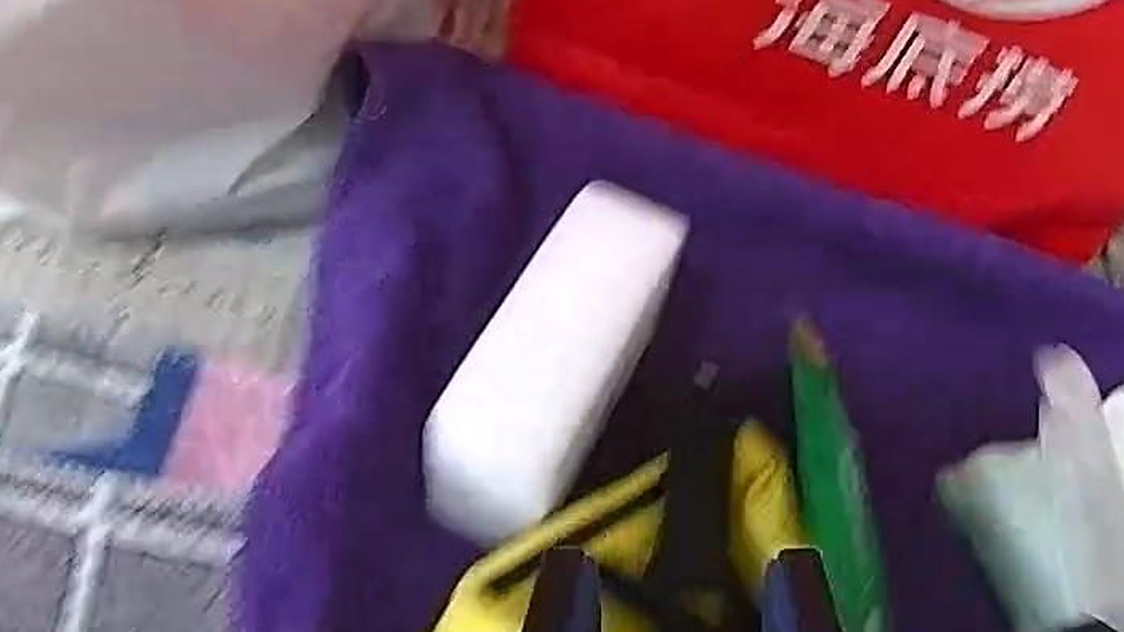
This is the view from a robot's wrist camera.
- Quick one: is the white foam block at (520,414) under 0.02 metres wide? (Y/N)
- N.
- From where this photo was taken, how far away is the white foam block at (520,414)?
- 21.0 centimetres.
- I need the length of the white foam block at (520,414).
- 9.4 centimetres.
